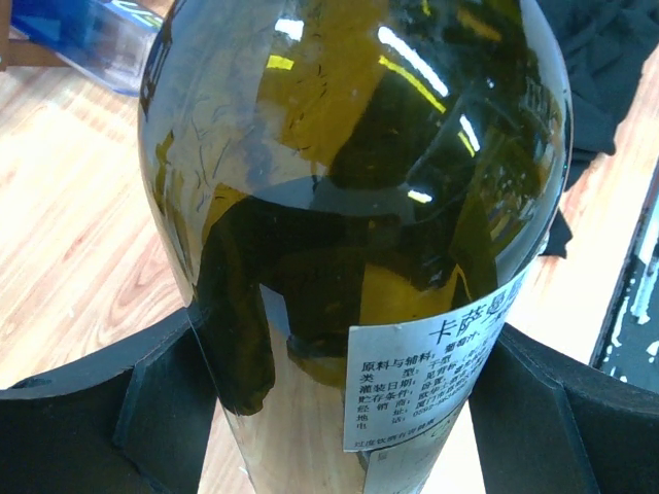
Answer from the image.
Operator: Is a bottle visible? True or false?
Robot: true
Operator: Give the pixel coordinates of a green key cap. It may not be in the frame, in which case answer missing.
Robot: missing
Operator: Could you estimate how far the surface at x=492, y=81 is from the camera? Use a full sentence.
Robot: The range from the camera to the surface at x=492, y=81 is 5.7 cm.
